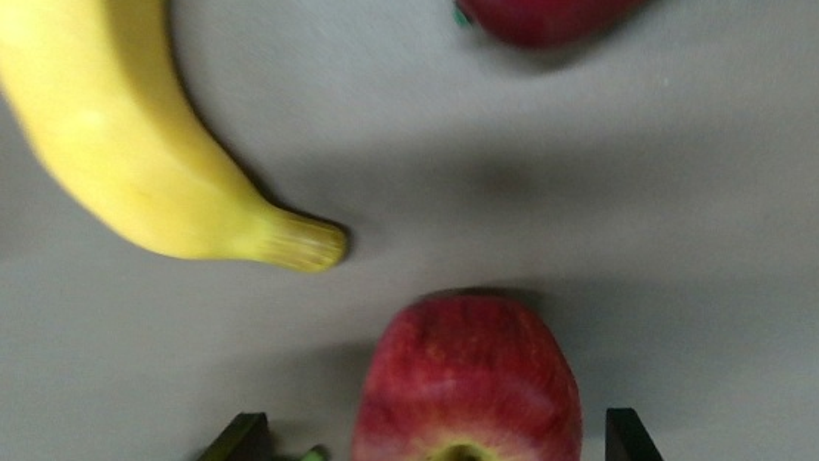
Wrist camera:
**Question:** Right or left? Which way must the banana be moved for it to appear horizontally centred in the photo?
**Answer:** Right.

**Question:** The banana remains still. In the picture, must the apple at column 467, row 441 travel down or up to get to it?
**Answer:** Up.

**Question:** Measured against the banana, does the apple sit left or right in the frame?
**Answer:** Right.

